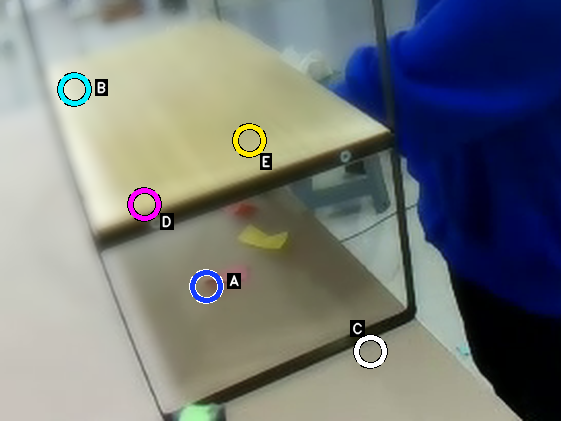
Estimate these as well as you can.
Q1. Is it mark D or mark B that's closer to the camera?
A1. Mark D.

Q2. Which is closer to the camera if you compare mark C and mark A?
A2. Mark C.

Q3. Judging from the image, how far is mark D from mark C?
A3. About 21cm.

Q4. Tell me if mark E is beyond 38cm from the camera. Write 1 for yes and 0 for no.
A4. 1

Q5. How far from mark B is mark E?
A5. About 26cm.

